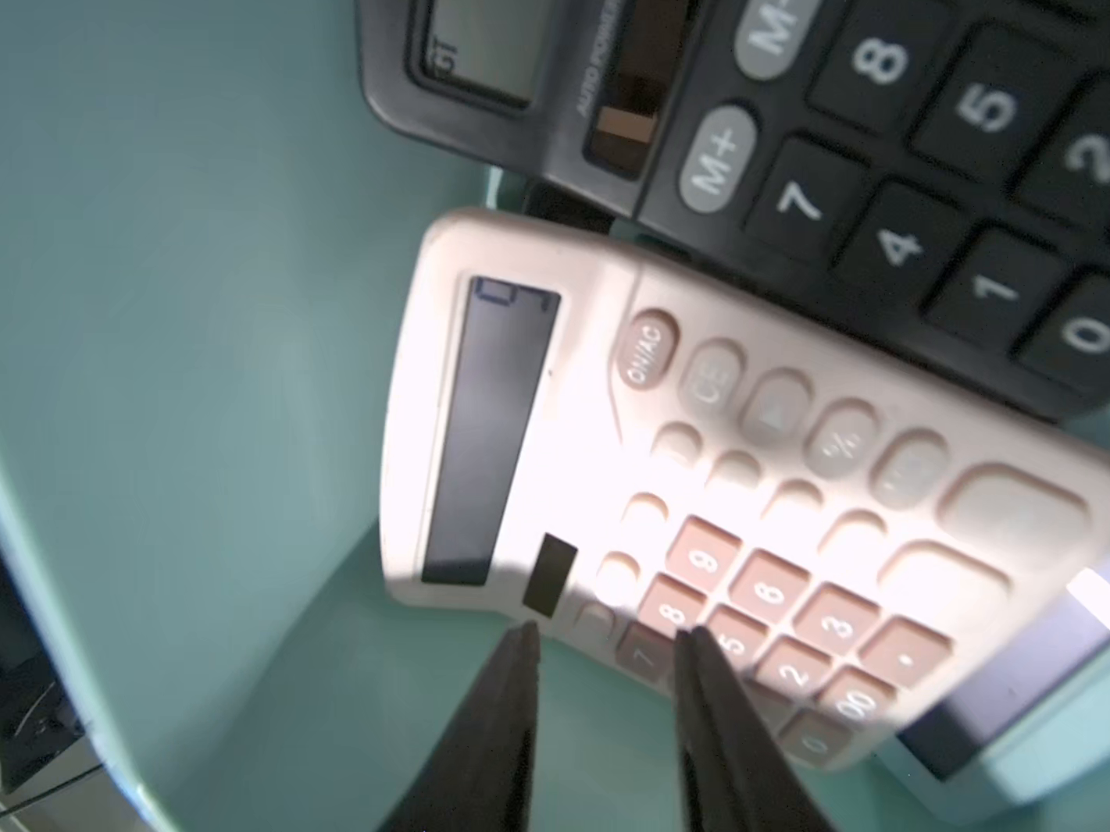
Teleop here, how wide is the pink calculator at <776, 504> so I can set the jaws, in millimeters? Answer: 142 millimeters
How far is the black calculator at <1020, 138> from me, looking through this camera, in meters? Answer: 0.076 meters
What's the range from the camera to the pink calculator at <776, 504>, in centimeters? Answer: 11.4 centimeters
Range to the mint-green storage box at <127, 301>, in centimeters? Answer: 7.7 centimeters
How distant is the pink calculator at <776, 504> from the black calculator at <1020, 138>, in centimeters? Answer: 7.4 centimeters
